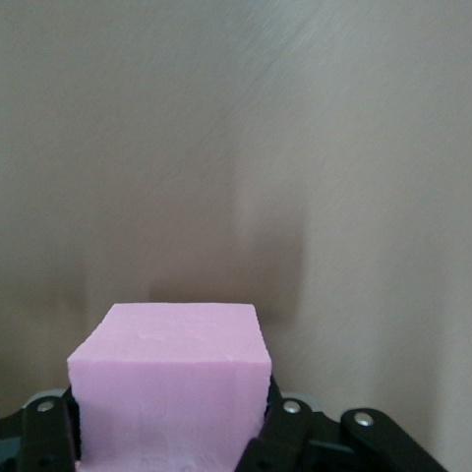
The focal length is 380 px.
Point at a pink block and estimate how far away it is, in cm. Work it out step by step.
Position in the image: (171, 378)
Edge pixels: (72, 387), (267, 387)
Apparent size = 267 − 72 = 195 px
True size ≈ 5.9 cm
Depth = focal length × true size / apparent size = 380 × 5.9 / 195 = 11.5 cm
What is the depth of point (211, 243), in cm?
17.6
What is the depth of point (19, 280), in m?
0.18
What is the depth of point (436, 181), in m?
0.17
